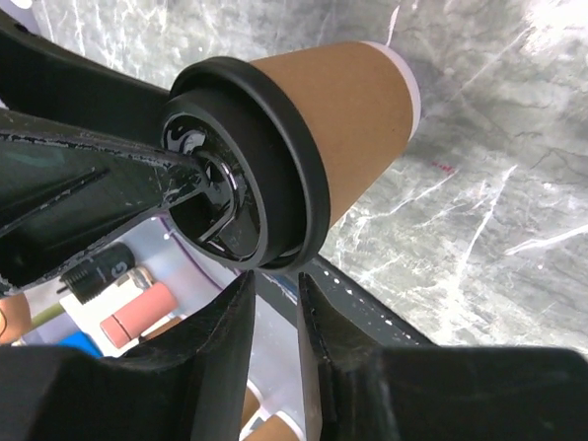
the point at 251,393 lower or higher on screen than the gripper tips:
lower
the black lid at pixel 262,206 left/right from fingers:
0.3 centimeters left
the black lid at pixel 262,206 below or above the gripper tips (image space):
above
